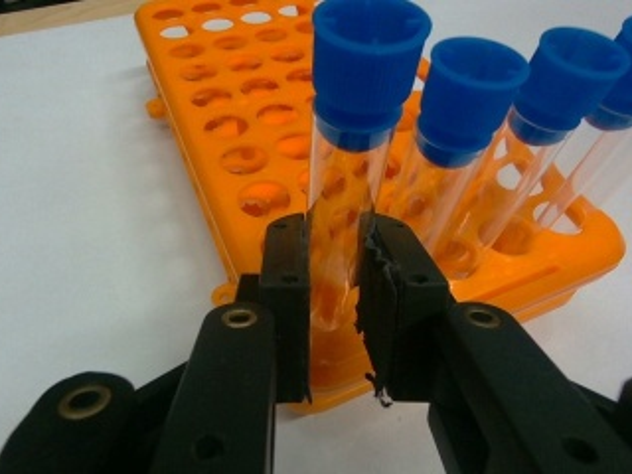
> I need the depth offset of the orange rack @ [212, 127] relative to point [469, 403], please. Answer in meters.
About 0.118 m
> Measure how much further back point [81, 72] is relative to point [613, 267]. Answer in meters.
About 0.141 m
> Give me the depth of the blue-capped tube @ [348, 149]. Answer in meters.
About 0.062 m
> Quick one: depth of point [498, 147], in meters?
About 0.101 m
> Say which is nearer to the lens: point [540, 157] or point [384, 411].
Point [540, 157]
